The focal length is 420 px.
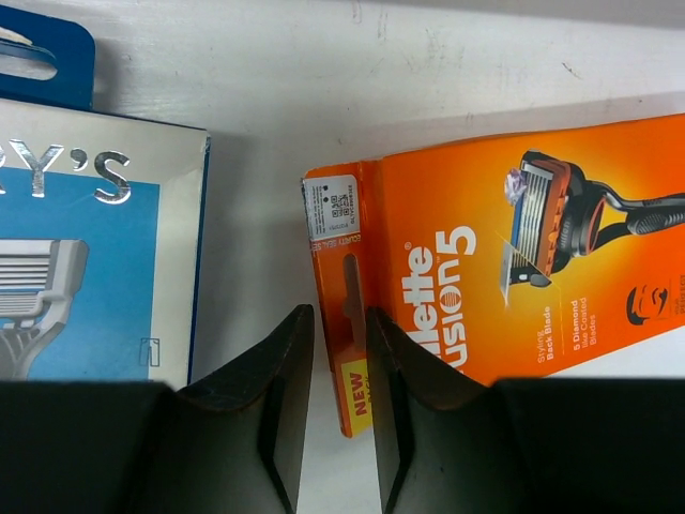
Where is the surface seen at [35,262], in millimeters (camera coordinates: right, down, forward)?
(-69, 2, 95)

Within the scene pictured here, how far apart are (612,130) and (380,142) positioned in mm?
94

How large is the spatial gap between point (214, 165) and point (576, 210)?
132 millimetres

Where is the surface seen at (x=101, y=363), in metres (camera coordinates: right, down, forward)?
(-0.059, 0.027, 0.104)

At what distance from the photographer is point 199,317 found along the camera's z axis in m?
0.14

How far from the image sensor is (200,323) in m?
0.14

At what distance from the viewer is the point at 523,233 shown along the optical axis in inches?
5.93

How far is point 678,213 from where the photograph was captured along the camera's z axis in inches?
6.99

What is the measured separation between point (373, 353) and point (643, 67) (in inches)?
7.05

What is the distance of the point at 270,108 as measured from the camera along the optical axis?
5.34 inches

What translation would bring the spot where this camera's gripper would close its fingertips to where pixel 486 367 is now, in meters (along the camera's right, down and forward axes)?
(0.056, 0.022, 0.002)

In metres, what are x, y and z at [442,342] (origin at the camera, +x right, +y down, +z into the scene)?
(0.035, 0.030, 0.145)

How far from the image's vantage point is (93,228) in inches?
3.84

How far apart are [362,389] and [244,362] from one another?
69mm

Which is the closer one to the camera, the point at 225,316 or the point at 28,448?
the point at 28,448

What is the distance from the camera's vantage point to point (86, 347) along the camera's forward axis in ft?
0.33

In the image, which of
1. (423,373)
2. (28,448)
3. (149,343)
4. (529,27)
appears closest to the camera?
(28,448)

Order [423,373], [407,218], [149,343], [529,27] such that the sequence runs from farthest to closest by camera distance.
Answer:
1. [529,27]
2. [407,218]
3. [149,343]
4. [423,373]

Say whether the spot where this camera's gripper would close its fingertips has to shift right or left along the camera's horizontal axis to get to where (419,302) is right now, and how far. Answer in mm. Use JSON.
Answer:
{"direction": "right", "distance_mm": 29}

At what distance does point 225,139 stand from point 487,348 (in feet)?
0.38

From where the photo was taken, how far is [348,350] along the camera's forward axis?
0.14m

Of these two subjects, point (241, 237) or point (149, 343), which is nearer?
point (149, 343)

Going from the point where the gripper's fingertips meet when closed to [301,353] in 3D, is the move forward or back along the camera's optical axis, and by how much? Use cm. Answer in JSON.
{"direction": "back", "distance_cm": 3.9}

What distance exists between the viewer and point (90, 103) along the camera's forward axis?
105mm

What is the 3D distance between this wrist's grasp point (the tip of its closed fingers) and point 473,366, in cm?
5.5

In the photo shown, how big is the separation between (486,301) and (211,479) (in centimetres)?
11.9

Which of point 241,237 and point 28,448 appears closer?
point 28,448
